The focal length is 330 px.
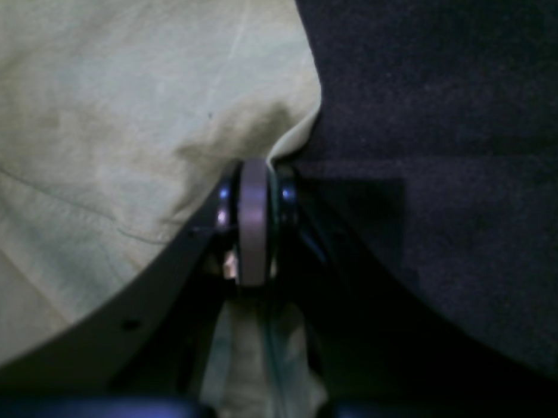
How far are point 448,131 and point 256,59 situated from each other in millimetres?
71

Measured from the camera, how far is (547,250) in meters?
0.12

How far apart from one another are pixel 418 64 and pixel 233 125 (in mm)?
65

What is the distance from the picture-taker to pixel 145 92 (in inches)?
4.65

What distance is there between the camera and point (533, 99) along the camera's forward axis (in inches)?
4.31

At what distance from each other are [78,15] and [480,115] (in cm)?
14.9

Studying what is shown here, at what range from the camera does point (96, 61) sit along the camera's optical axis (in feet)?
0.41

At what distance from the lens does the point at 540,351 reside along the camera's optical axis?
4.89 inches

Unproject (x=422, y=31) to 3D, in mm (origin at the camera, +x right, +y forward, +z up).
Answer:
(47, 109, 58)

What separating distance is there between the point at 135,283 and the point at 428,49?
11.3cm

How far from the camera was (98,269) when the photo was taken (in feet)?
0.42

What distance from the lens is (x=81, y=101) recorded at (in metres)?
0.12

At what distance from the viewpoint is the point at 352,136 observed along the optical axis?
116 millimetres

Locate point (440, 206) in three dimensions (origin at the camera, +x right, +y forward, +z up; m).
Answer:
(0.057, 0.118, 0.001)

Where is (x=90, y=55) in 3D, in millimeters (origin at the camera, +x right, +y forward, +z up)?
(-73, 123, 60)

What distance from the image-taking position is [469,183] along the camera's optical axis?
0.12 m

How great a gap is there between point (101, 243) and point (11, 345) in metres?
0.07

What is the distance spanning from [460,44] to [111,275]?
15.1cm
